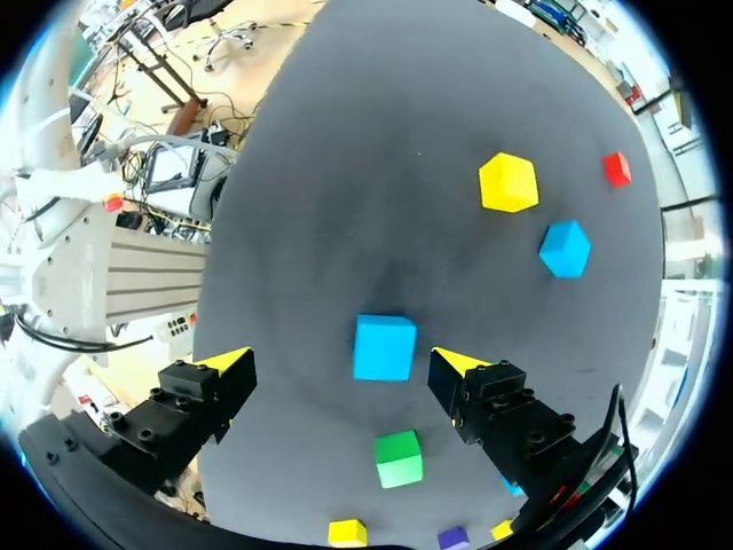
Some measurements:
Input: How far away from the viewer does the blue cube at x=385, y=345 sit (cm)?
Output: approx. 11.4 centimeters
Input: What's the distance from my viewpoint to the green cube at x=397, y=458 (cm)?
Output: approx. 11.4 centimeters
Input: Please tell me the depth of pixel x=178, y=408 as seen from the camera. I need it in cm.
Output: approx. 5.0 centimeters
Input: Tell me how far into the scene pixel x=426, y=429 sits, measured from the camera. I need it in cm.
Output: approx. 14.1 centimeters
